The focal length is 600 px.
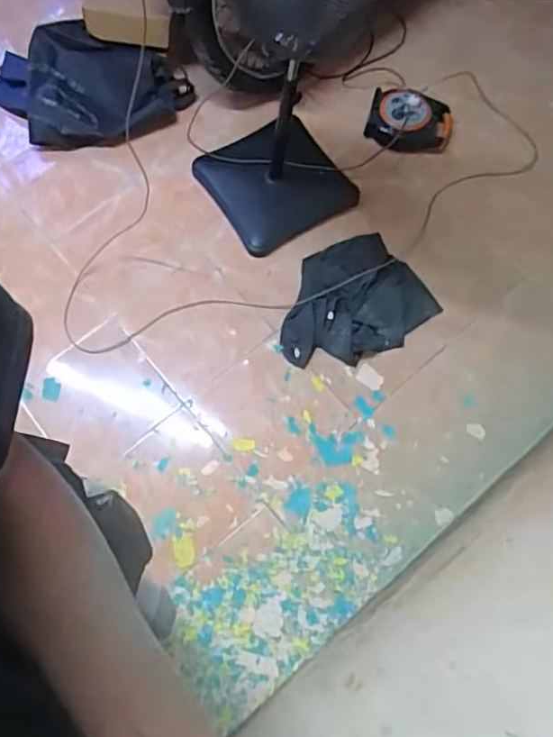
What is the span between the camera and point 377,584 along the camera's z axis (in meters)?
1.371

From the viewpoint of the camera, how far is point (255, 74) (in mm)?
1650

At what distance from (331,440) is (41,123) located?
1172 mm

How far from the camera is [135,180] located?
1642mm

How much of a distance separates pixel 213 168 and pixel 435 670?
4.270ft

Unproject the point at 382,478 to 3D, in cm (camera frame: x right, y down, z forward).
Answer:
(23.8, 24.9, 146.3)

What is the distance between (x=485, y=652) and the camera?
0.760 m

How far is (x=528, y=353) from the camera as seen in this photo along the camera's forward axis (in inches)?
64.07

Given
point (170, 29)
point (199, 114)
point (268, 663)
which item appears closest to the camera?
point (268, 663)

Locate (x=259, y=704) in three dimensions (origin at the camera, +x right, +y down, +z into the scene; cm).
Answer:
(-4.2, 67.1, 128.2)

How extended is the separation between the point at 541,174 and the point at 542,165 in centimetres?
2.9

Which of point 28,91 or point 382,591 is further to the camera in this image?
point 28,91

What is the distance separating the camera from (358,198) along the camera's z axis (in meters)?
1.651

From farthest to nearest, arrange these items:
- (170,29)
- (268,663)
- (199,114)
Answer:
1. (199,114)
2. (170,29)
3. (268,663)

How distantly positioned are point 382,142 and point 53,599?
167.2 centimetres

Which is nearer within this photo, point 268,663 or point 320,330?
point 268,663

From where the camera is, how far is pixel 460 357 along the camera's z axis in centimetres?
161.9

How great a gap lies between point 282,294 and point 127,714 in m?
1.268

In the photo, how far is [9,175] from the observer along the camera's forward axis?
237.4cm

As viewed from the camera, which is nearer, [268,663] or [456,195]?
[268,663]

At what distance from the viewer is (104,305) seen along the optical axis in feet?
5.010

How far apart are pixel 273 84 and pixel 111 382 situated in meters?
0.949

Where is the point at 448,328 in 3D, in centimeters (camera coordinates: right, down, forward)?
(44.7, -11.5, 164.8)
